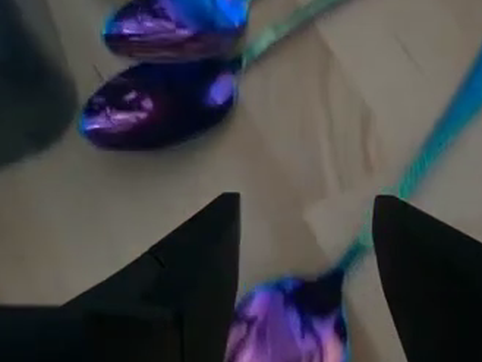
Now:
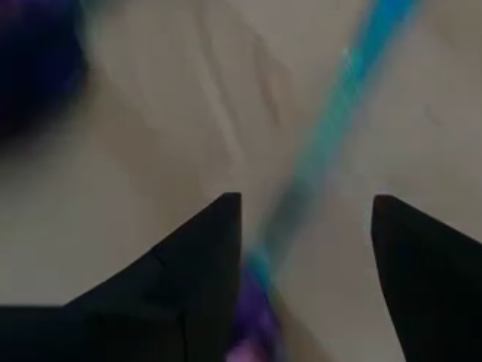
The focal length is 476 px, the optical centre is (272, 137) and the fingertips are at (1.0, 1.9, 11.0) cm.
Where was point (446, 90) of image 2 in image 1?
out of view
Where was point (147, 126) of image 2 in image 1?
[270, 157]
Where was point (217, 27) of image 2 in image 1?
[336, 95]
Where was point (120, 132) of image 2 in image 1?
[249, 157]
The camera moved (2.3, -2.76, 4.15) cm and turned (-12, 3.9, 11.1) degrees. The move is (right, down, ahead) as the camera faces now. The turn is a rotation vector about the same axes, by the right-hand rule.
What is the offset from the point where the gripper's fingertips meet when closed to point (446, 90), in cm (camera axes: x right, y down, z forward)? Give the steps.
In image 1: out of view, so can't triangulate
Depth by eye ≈ 14.8 cm
Right of the camera = (x − centre x) × depth / focal length = (446 − 272) × 14.8 / 476 = 5.4 cm
Down from the camera = (y − centre y) × depth / focal length = (90 − 137) × 14.8 / 476 = -1.5 cm
Offset = (right, down, depth) − fingertips = (5.4, -1.5, 14.8) − (1.0, 1.9, 11.0) = (4.4, -3.4, 3.8) cm
Would closing now pinch that exact spot? no
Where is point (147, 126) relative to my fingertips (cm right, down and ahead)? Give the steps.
In image 1: (270, 157)
Lens distortion: small
With the camera's turn undone = (270, 157) rotated by (12, -3.9, -11.1) degrees = (232, 60)
Parallax in x = 232 − 147 = 85 px
Pixels from centre = 232 − 272 = -40 px
Depth = (focal length × move right − pixels from centre × move ahead) / parallax = (476 × 2.3 − (-40) × 4.15) / 85 = (1094.8 − (-166)) / 85 = 1260.8 / 85 = 14.8 cm
Right of the camera = (x − centre x) × depth / focal length = (147 − 272) × 14.8 / 476 = -3.9 cm
Down from the camera = (y − centre y) × depth / focal length = (126 − 137) × 14.8 / 476 = -0.3 cm
Offset = (right, down, depth) − fingertips = (-3.9, -0.3, 14.8) − (1.0, 1.9, 11.0) = (-4.9, -2.2, 3.8) cm
Would closing now pinch that exact spot? no
